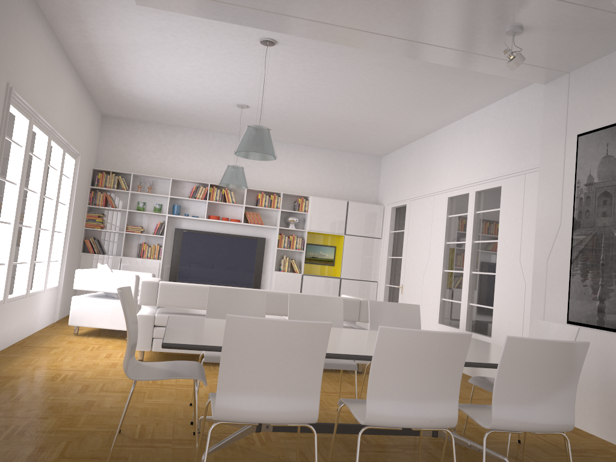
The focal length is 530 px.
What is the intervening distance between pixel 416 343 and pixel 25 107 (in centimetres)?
466

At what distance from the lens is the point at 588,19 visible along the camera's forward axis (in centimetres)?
423

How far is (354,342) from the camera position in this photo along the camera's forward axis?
131 inches

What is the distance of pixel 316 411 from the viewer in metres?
2.43

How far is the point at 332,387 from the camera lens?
5.27 m

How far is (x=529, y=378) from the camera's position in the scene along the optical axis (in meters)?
2.65

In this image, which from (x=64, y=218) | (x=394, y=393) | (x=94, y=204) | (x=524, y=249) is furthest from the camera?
(x=94, y=204)

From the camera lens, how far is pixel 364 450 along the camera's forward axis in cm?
351

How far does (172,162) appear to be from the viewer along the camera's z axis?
9.84 m

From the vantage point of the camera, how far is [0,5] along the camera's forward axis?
439cm

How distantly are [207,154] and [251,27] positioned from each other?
5.24 meters

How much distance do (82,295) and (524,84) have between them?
6.08m

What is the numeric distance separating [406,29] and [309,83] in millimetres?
2321

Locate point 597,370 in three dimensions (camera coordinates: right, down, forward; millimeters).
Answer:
(2446, 1273, 4513)

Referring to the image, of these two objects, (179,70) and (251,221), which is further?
(251,221)

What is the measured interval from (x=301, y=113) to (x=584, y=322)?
508 centimetres

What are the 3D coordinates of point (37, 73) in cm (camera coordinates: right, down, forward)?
(-283, -153, 558)

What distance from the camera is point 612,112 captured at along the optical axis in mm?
4677

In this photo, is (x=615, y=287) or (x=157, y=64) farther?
(x=157, y=64)

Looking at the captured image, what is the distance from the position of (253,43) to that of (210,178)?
453 centimetres

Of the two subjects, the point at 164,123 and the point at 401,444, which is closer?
the point at 401,444

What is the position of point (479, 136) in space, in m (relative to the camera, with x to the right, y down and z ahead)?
(2.30, -1.11, 7.17)

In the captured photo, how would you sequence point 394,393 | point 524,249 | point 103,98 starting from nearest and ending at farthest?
point 394,393, point 524,249, point 103,98
